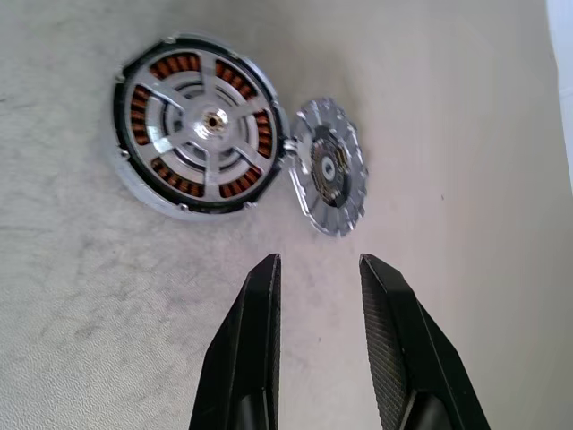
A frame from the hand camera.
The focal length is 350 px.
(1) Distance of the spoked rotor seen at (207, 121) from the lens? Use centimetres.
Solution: 16.7
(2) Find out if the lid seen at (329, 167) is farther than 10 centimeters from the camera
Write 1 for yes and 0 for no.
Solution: 1
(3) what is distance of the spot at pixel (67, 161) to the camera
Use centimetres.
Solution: 15.9
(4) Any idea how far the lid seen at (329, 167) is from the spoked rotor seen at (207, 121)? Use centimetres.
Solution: 9.5
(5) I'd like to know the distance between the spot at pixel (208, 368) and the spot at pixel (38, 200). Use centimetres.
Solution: 12.7
